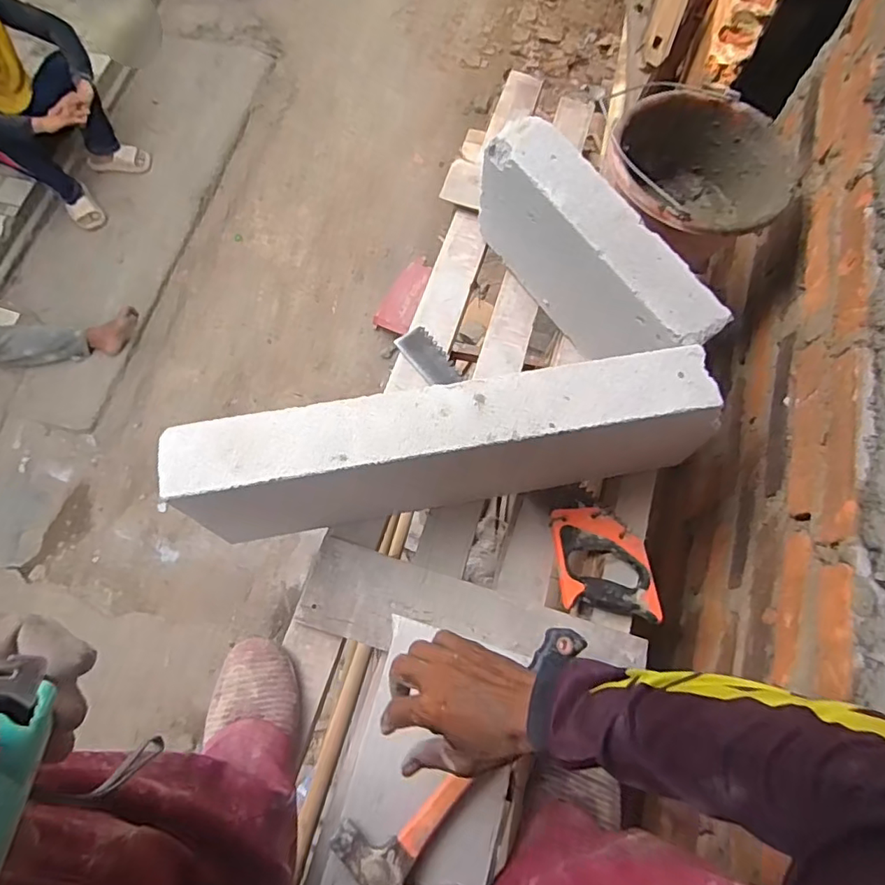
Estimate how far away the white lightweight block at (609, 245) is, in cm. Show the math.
Edge pixels: (500, 130), (701, 345)
Physical size ≈ 38.8 cm
Apparent size = √((701 - 500)² + (345 - 130)²) = 294 px
Focal length ≈ 550 px
Distance = focal length × physical size / apparent size = 550 × 38.8 / 294 = 72.6 cm
